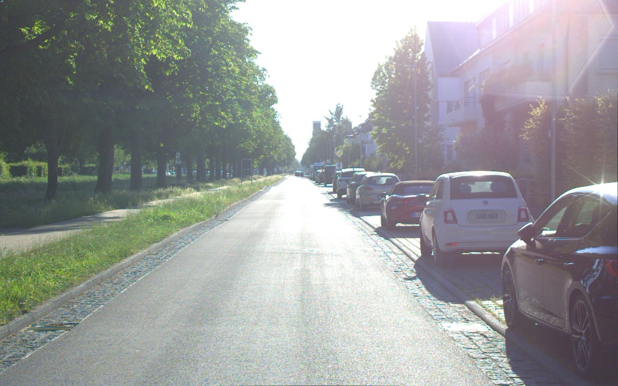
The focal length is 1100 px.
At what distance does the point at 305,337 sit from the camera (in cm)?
1036

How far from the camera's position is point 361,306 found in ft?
41.9

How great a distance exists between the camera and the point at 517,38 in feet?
158

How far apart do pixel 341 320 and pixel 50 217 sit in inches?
712

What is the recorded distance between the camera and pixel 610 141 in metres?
25.1

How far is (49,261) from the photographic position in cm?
1618

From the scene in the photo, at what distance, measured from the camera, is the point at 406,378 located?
8384 millimetres

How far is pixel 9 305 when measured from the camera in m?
11.6

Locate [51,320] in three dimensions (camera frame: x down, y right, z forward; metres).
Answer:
(1.44, -2.80, 12.13)

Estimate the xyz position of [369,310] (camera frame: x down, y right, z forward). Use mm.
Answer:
(1363, 701, 12446)

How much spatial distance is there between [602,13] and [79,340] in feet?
110

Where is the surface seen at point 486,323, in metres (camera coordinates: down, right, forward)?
(1.41, 1.90, 11.66)

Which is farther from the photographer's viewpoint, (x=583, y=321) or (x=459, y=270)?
(x=459, y=270)

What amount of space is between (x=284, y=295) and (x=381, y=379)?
17.9 feet

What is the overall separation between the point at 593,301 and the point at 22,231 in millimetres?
18397

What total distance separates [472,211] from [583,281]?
355 inches

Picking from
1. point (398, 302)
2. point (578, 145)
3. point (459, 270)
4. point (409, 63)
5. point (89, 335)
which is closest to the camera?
point (89, 335)

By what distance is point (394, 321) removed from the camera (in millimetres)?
11696

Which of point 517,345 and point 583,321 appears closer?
point 583,321

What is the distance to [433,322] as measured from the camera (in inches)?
455

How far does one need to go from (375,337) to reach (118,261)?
7.97m

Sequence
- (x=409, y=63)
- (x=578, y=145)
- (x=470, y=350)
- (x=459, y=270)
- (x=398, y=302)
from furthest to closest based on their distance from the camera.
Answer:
(x=409, y=63) > (x=578, y=145) > (x=459, y=270) > (x=398, y=302) > (x=470, y=350)
